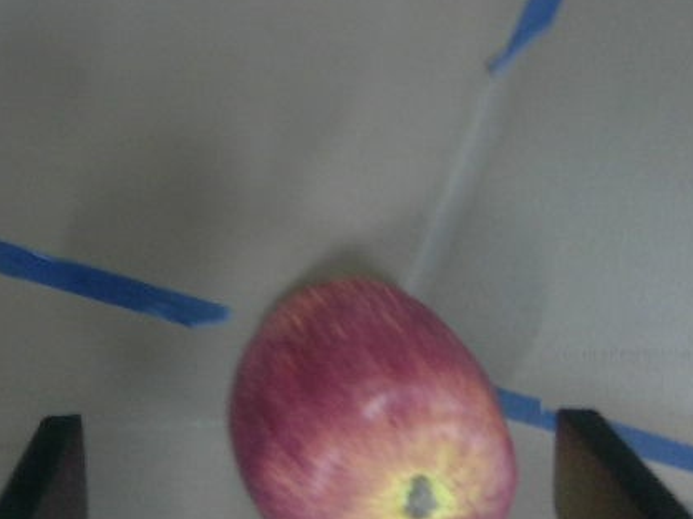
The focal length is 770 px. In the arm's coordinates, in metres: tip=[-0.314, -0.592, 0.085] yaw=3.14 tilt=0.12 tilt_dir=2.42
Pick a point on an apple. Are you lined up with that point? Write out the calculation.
Apple: at (372, 413)
Going straight down, the gripper lands at: (276, 299)
Gap right in the picture ≈ 0.019 m
Gap up in the picture ≈ -0.014 m
Picture right, in the arm's axes = (cos(yaw), sin(yaw)) = (cos(3.14), sin(3.14)) = (-1.000, 0.002)
Picture up, in the arm's axes = (-sin(yaw), cos(yaw)) = (-0.002, -1.000)
Move = gap right * picture right + gap up * picture up = 0.019 * (-1.000, 0.002) + (-0.014) * (-0.002, -1.000) = (-0.019, 0.014) m
Goal = tip + move = (-0.314, -0.592) + (-0.019, 0.014) = (-0.333, -0.578) m
Distance to move = sqrt((-0.019)^2 + 0.014^2) = 0.024 m
Lined up (within 0.02 m)? 0.024 >= 0.02, so no
